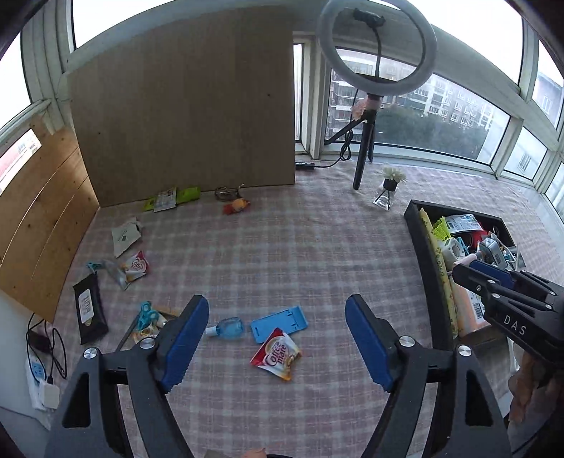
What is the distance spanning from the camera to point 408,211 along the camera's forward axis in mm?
413

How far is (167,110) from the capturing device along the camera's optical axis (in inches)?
14.20

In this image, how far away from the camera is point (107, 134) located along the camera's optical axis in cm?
35.8

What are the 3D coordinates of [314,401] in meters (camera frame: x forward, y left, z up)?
(0.221, -0.044, -0.225)

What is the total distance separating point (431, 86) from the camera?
17.43 inches

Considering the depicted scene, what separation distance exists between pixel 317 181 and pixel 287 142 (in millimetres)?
124

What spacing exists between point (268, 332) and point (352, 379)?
0.139m

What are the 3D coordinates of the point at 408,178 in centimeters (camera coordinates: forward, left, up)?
(53.3, -35.6, 14.3)

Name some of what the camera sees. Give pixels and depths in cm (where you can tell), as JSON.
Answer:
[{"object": "blue phone stand", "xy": [279, 323], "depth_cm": 29.3}, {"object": "black wipes pack", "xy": [88, 307]}, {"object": "Coffee-mate sachet", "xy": [276, 359], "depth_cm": 25.6}, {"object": "small blue bottle", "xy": [227, 327], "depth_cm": 28.0}, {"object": "black tray", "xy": [424, 260], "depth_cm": 33.8}]

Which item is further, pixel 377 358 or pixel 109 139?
pixel 109 139

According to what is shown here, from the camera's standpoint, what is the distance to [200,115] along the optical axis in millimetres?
380

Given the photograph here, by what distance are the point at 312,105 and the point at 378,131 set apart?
0.803 ft

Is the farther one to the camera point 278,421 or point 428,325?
point 428,325

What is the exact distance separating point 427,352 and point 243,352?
26.5 centimetres

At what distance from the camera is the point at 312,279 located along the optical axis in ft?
1.129

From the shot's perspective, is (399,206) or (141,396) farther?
(399,206)

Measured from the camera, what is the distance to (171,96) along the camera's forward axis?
13.57 inches

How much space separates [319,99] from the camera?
0.444 metres
